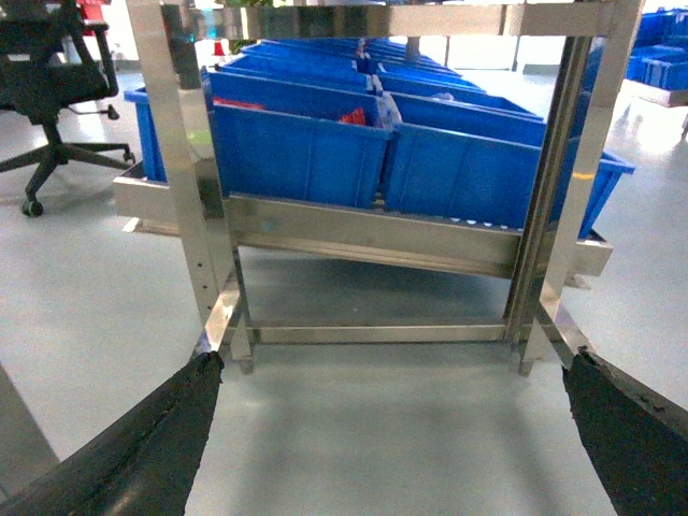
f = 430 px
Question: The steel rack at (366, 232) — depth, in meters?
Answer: 0.857

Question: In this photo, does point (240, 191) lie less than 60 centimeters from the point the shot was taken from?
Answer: no

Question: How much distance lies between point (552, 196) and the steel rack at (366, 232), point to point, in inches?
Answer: 13.4

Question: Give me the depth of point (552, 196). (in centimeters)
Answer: 73.0

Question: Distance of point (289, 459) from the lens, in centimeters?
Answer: 73.4

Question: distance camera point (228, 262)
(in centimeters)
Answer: 74.4

